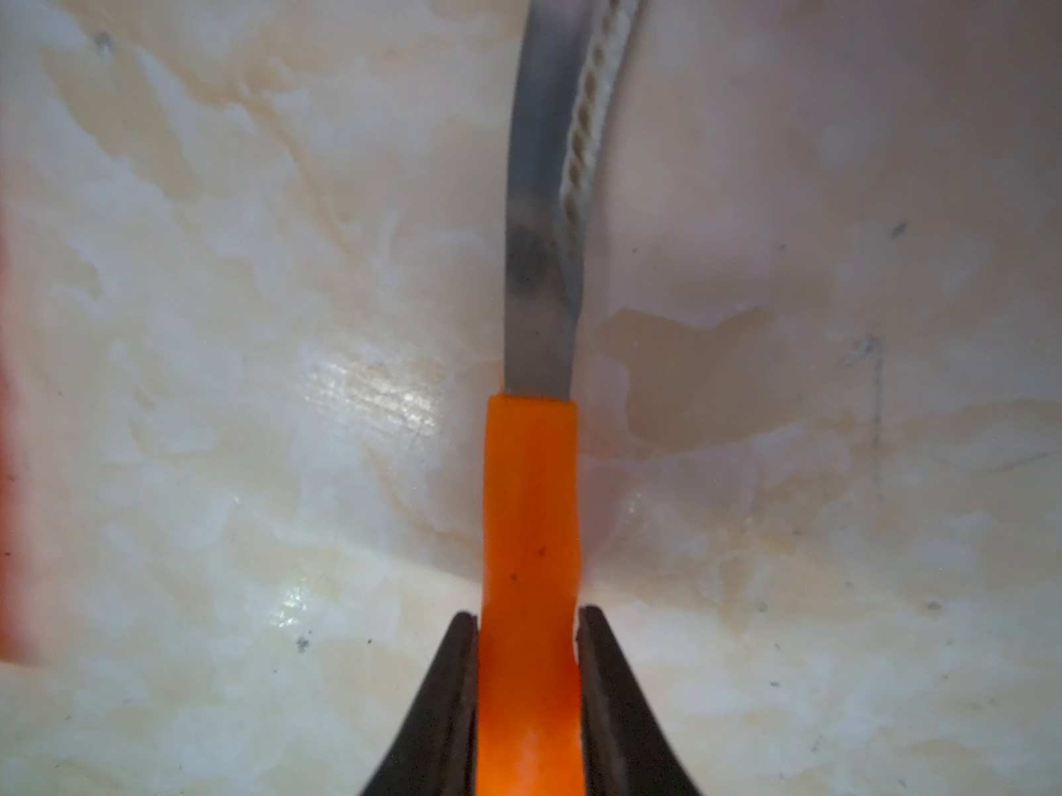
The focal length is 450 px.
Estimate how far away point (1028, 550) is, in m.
0.097
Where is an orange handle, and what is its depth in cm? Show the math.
Pixel: (530, 681)
Edges: (484, 595), (577, 595)
Size in the image = 577 - 484 = 93 px
Physical size ~ 1.7 cm
Distance = focal length * physical size / size in the image = 450 * 1.7 / 93 = 8.2 cm
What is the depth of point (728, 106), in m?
0.073
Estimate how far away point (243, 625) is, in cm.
11.4
